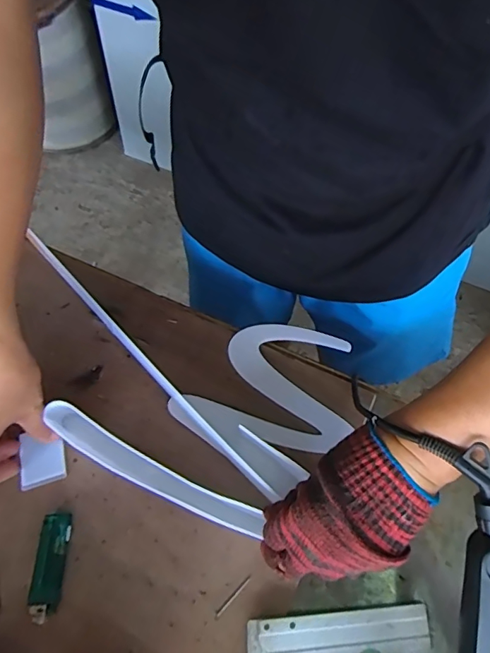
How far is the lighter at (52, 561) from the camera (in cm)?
39.9
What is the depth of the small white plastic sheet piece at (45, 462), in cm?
44.2
